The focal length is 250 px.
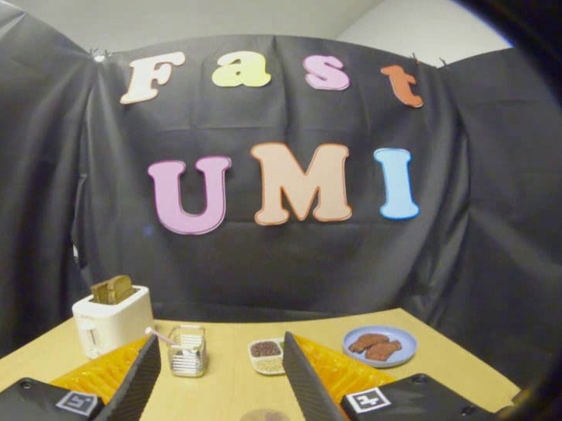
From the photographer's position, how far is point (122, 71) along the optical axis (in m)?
0.785

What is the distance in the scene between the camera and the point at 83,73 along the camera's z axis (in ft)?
2.370

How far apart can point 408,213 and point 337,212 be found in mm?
299

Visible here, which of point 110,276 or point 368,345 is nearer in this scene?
point 368,345

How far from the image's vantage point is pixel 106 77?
77.4cm

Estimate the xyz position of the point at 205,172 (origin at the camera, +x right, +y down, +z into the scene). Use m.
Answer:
(-0.236, -0.143, 0.785)

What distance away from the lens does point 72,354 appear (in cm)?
33.5

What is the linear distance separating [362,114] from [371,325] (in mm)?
828

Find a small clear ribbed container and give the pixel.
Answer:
(188, 352)

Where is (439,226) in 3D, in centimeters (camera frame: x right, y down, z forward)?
(67.5, 5.0, 92.2)

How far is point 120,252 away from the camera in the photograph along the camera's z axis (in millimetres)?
729

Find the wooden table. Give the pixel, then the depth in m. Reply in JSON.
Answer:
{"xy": [222, 407], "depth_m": 0.288}

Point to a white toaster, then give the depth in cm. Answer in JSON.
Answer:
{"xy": [112, 322], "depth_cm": 34.9}

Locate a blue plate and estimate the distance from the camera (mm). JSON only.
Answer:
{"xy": [380, 346], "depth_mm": 495}

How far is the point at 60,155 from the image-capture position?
0.654 meters

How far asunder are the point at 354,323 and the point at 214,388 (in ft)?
1.459

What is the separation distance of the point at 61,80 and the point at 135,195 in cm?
73.1

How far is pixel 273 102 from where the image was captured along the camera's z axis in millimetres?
838

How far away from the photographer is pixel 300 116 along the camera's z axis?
2.785 ft

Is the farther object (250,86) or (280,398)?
(250,86)

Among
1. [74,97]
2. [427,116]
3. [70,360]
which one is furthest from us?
[427,116]
